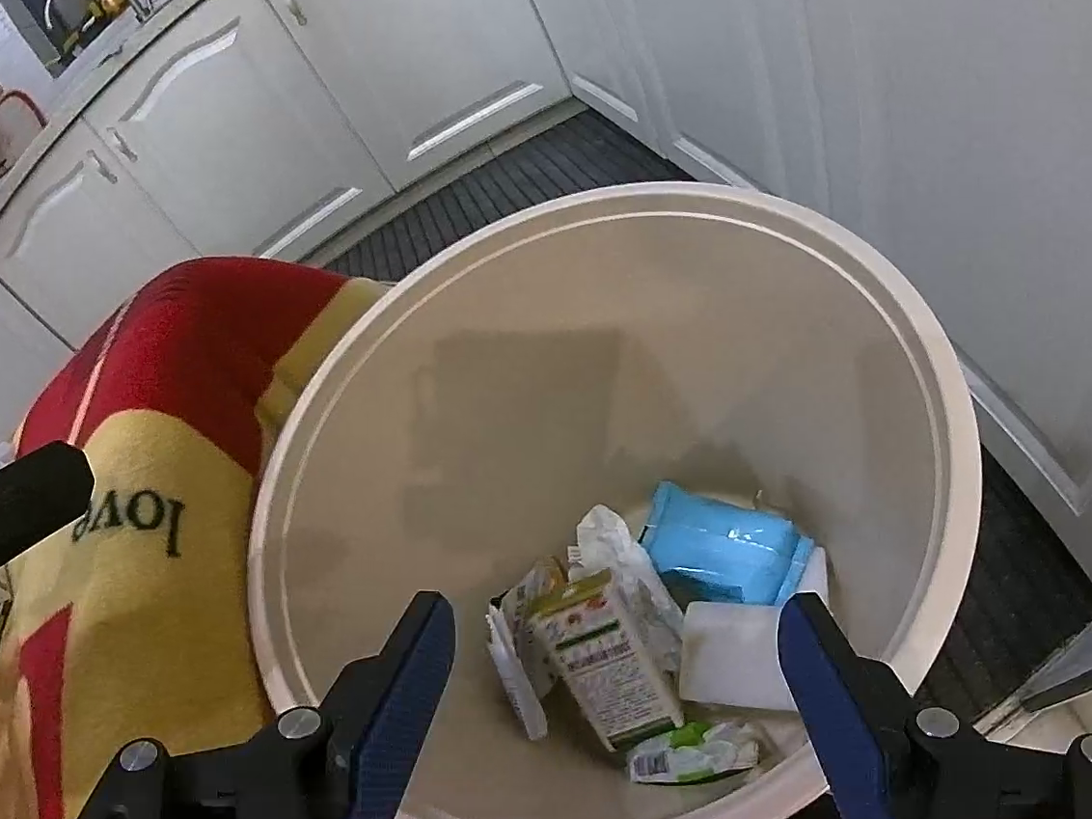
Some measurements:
### If this picture were projected onto a screen, which side would the cream round trash bin at (950, 386) be on for the audience in front: left or right?
right

### Moving the white box at (733, 651) the least distance sideways to touch a side border, which border, left or right, would it touch?
right

